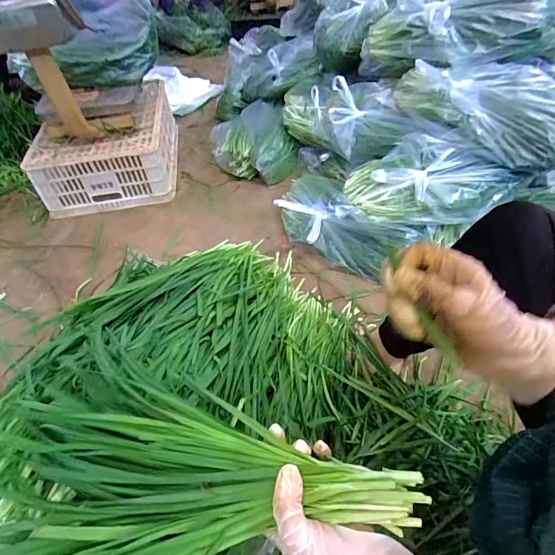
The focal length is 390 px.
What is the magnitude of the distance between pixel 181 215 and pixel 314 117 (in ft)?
1.78

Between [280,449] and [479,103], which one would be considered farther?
[479,103]

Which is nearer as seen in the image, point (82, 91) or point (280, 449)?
point (280, 449)

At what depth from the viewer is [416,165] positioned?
0.98 m

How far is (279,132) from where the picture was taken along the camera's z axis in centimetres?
133.0

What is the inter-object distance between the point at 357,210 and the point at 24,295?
90.9 centimetres

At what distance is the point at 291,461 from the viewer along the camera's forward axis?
12.98 inches

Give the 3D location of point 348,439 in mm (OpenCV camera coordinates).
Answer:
(112, 256, 602)

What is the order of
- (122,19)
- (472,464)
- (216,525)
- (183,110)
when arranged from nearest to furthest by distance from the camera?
(216,525), (472,464), (122,19), (183,110)

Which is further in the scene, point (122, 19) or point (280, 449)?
point (122, 19)

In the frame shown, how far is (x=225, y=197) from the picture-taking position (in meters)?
1.34

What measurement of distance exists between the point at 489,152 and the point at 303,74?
2.495 feet

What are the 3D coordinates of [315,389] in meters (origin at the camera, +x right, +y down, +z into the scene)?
(0.066, 0.193, 0.658)

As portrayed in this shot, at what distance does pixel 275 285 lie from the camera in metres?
0.76

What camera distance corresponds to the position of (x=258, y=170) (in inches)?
51.87

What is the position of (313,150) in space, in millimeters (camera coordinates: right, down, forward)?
(124, -429, 1328)

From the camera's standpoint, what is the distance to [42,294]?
1.06m

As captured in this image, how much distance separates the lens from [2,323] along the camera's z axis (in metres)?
0.99

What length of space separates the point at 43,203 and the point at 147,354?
108.8 cm

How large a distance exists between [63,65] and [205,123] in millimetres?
580

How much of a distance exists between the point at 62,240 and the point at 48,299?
25.4 cm

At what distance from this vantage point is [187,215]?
4.123ft

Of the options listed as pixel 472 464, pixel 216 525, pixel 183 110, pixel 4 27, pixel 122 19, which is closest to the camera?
pixel 216 525
